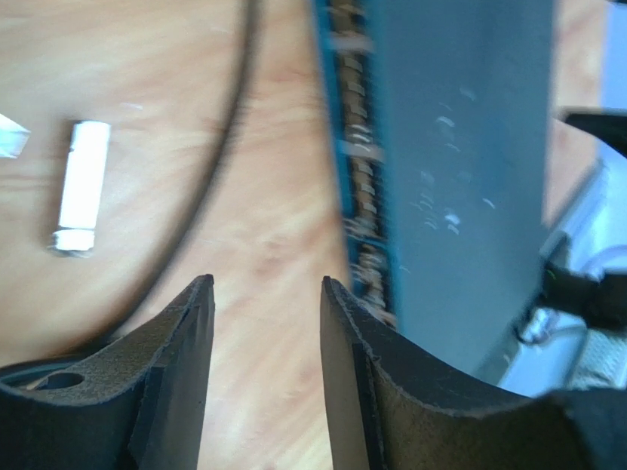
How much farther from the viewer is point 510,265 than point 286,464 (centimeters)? My estimate is 15 centimeters.
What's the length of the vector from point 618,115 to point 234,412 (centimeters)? It comes to 31 centimeters.
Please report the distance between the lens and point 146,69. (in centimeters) It's roughly 22 centimeters from the lens.
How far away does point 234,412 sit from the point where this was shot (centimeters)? Approximately 32 centimeters.
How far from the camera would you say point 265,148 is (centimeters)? Maybe 29 centimeters.
